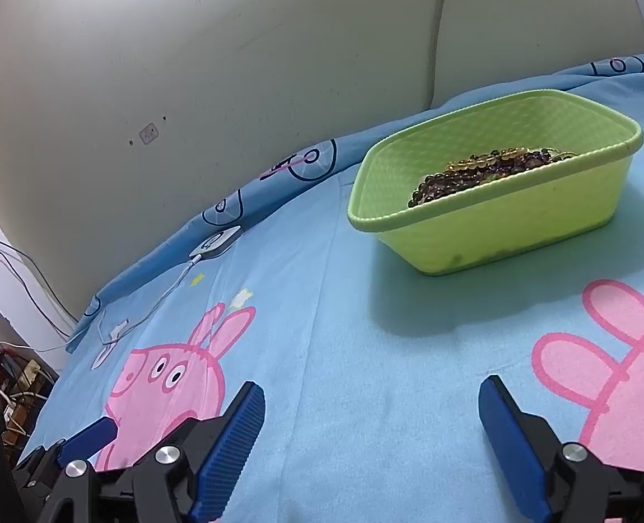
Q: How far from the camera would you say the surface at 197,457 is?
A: 7.4 cm.
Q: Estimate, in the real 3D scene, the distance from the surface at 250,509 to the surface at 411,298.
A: 14.0 cm.
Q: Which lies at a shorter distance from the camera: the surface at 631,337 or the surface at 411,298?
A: The surface at 631,337.
